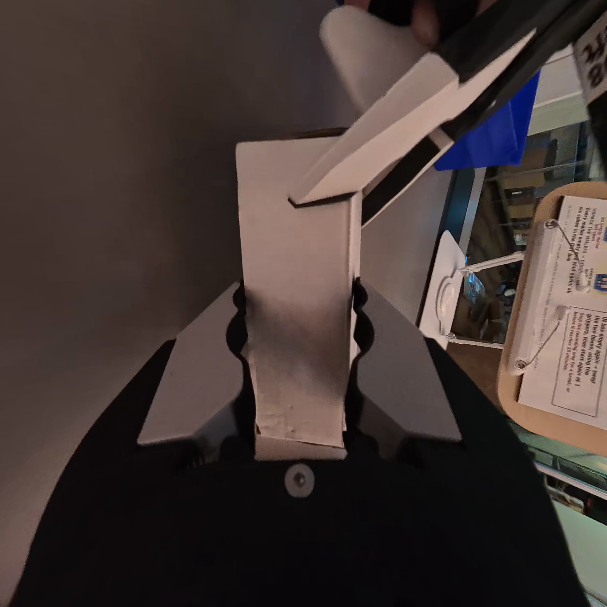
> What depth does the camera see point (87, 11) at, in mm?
118 mm
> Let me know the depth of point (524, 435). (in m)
4.725 m
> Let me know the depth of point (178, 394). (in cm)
7.2 cm
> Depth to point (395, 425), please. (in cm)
6.4 cm
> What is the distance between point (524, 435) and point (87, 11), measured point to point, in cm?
674.3 cm
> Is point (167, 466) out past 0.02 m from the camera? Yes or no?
yes
